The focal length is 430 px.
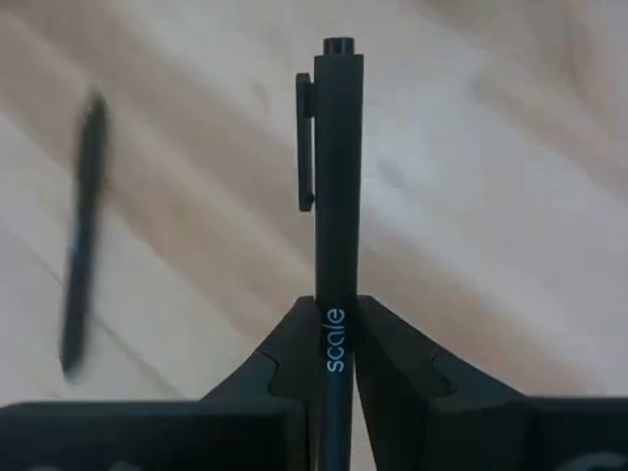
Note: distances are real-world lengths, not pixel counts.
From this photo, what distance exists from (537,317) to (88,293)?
8.32 inches

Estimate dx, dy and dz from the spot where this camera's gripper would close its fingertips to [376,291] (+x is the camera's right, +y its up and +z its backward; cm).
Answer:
(2.3, -0.6, -8.5)

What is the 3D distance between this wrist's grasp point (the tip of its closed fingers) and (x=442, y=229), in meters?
0.102

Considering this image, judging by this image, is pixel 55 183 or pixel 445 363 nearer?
pixel 445 363

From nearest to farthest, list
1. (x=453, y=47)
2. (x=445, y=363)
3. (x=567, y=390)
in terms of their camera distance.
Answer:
(x=445, y=363) < (x=567, y=390) < (x=453, y=47)

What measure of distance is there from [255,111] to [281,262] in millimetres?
76

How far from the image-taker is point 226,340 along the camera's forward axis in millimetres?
199

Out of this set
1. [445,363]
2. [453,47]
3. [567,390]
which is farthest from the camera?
[453,47]

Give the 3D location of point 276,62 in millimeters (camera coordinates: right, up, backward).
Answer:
(-19, 86, -212)

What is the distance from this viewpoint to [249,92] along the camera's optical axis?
211 millimetres

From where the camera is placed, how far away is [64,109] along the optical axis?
222 mm

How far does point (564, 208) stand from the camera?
190 mm

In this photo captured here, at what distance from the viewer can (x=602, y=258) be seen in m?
0.186

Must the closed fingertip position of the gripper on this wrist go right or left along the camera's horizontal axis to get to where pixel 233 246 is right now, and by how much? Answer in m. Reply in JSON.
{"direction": "left", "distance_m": 0.044}

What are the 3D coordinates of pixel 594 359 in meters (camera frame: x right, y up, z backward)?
(0.117, -0.052, -0.182)

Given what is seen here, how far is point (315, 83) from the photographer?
8.4 centimetres

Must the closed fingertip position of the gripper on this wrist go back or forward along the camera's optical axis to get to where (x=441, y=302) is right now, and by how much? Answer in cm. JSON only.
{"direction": "forward", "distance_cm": 8.2}

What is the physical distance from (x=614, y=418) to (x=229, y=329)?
17.8cm

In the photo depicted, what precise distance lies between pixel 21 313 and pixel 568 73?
0.950ft

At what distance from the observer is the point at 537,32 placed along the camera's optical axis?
19.9cm

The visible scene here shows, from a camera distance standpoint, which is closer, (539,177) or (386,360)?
(386,360)

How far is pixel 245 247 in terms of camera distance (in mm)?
203

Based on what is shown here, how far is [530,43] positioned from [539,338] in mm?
132

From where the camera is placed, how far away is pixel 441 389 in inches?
2.44

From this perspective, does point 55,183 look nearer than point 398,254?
No

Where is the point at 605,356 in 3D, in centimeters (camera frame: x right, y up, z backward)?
(12.1, -5.1, -18.2)

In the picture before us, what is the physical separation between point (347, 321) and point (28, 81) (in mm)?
236
